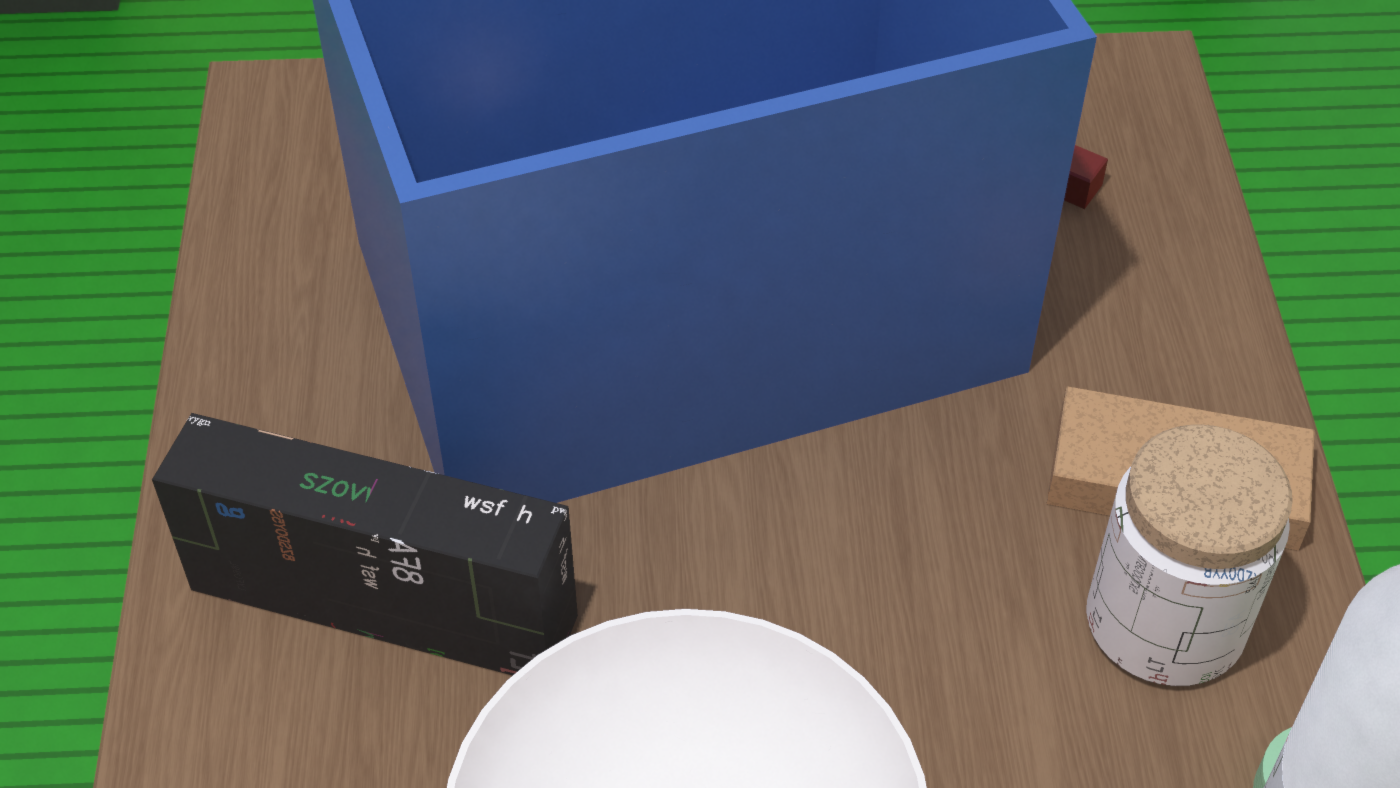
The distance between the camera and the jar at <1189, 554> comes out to 31.8 inches.
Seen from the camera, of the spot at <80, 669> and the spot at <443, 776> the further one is the spot at <80, 669>.
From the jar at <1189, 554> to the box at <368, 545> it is 13.5 inches.
